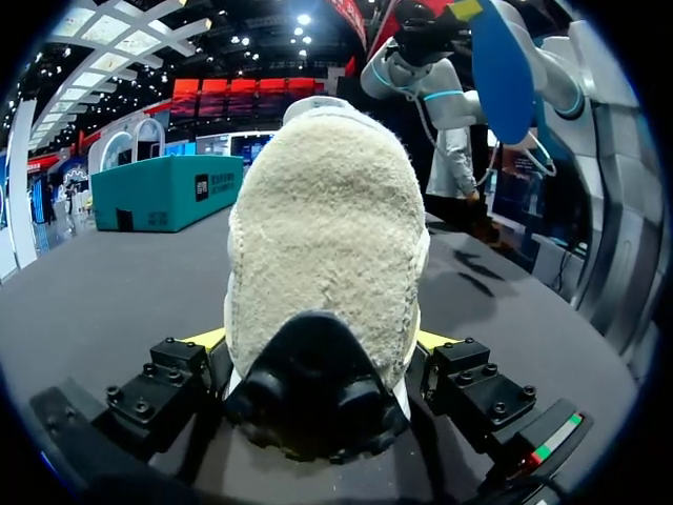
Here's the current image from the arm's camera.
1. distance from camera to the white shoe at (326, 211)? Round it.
6 centimetres
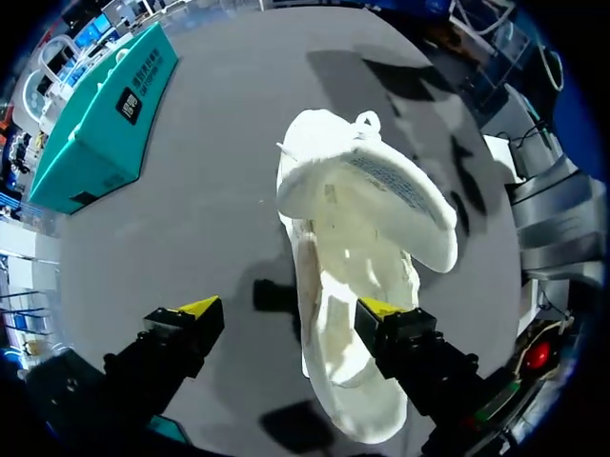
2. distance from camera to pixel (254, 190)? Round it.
22 centimetres
